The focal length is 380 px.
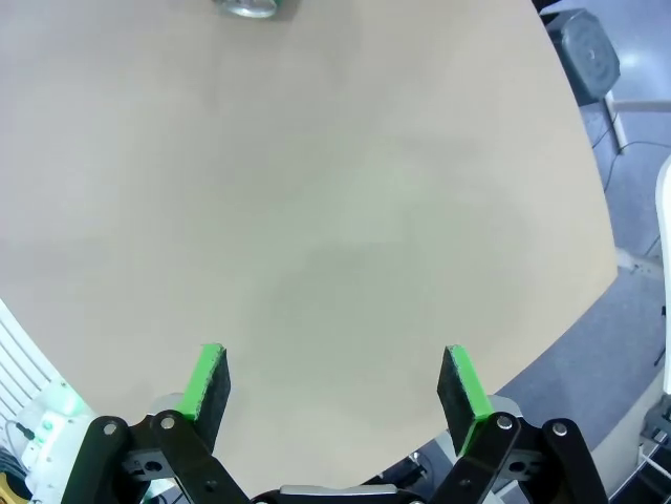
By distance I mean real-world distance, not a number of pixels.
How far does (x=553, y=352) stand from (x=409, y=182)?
1716mm

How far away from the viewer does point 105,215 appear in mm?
257

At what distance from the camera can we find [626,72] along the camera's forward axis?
1.349 m

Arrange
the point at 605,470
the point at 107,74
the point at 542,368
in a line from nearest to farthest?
the point at 107,74
the point at 542,368
the point at 605,470

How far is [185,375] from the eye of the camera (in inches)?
12.03

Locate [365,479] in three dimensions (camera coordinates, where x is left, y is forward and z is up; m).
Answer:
(-0.033, 0.390, -0.255)

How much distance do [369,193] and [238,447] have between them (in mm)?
274

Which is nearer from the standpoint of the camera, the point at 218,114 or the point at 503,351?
the point at 218,114

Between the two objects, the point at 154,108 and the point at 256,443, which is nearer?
the point at 154,108

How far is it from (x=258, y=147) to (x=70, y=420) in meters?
0.452

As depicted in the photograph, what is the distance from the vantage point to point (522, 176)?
0.341 m

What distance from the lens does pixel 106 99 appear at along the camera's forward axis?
23.5 centimetres

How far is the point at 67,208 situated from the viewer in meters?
0.246

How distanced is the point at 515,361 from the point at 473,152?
0.246 m

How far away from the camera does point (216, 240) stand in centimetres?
28.6

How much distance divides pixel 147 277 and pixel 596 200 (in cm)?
48.1

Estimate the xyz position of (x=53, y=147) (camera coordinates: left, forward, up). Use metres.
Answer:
(0.225, 0.231, 0.089)

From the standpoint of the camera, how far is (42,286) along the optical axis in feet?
0.831

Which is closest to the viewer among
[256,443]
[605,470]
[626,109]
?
[256,443]

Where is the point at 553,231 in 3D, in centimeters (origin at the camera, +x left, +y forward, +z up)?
(-23.6, 36.8, 3.1)

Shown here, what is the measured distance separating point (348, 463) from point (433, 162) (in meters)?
0.323

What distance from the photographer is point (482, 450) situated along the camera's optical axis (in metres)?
0.079
